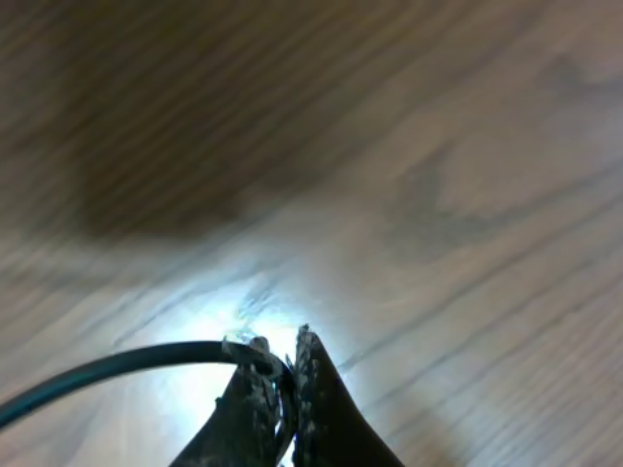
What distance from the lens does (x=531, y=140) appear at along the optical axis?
0.166 metres

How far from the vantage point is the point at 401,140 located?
0.505 ft

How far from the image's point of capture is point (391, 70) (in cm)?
14.9

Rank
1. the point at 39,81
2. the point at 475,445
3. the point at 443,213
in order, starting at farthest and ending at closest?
the point at 475,445 → the point at 443,213 → the point at 39,81

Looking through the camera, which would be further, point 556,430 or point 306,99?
point 556,430

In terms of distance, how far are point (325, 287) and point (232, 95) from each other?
75 mm

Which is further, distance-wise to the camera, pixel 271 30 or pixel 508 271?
pixel 508 271

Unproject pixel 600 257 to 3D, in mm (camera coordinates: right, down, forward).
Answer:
(118, 10, 182)

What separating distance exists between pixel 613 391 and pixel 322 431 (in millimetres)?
191

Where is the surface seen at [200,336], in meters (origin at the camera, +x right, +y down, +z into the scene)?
(-0.040, 0.037, 0.149)

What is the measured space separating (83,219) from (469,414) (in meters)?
0.169

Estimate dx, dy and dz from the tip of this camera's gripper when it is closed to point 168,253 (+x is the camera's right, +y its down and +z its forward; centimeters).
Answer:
(-4.1, -2.8, 4.7)

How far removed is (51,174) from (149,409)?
8.9 centimetres

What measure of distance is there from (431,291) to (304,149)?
74 millimetres

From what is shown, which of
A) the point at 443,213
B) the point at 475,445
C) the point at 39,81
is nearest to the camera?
the point at 39,81

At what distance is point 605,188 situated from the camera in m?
0.177

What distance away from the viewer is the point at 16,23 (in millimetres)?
119

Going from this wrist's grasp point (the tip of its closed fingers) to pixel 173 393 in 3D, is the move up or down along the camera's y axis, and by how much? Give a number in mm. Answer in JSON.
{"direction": "down", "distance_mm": 24}

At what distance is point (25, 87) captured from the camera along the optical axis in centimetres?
12.3

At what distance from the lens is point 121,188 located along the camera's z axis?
0.134 m

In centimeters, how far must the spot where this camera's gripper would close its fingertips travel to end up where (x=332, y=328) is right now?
6.7

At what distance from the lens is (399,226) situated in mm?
159

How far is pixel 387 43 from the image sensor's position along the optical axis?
0.483 feet

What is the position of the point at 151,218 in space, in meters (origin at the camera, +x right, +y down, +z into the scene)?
(-0.054, -0.005, 0.138)

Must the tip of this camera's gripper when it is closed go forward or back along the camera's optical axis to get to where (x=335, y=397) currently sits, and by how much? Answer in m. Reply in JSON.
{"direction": "back", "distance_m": 0.026}

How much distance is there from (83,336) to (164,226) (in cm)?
4.8
